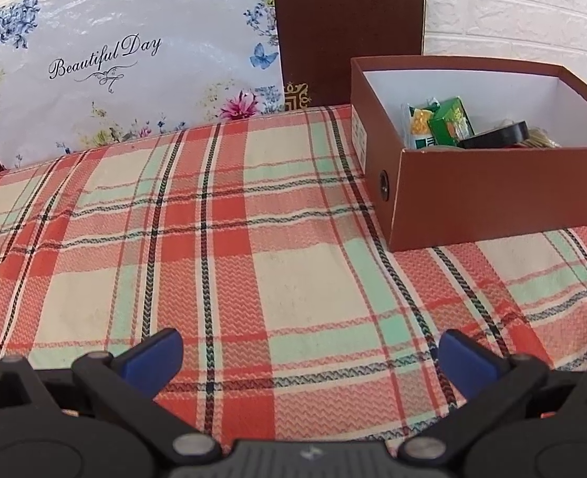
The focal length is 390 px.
<question>Tell me the distance from the viewpoint to the dark wooden headboard at pixel (351, 18). Report lengths in metres. A rough figure will do.</question>
<answer>Approximately 0.44 m</answer>
<question>Depth to the plaid tablecloth at pixel (240, 260), please. Report lengths in metres. A rough figure will do.</question>
<answer>Approximately 0.31 m</answer>
<question>Say whether pixel (87, 459) sits closer to the lens than pixel (428, 237) does. Write 1 for yes and 0 for no.</question>
<answer>1</answer>
<question>Depth check: which is nearer the camera, pixel (154, 39) or the brown cardboard box at pixel (503, 197)?</question>
<answer>The brown cardboard box at pixel (503, 197)</answer>
<question>What's the depth to pixel (495, 204), in metres? A rough figure will do.</question>
<answer>Approximately 0.28 m</answer>
<question>How far does the camera sit from pixel (554, 244), in metres? A rough figure will do.</question>
<answer>Approximately 0.30 m</answer>
<question>Which is farther from the spot the photo was taken from, pixel (205, 251) or pixel (32, 138)?</question>
<answer>Pixel (32, 138)</answer>
<question>distance from the plaid tablecloth at pixel (240, 260) to the brown cardboard box at pixel (503, 197), in metres? A rough figure will do.</question>
<answer>Approximately 0.21 m</answer>
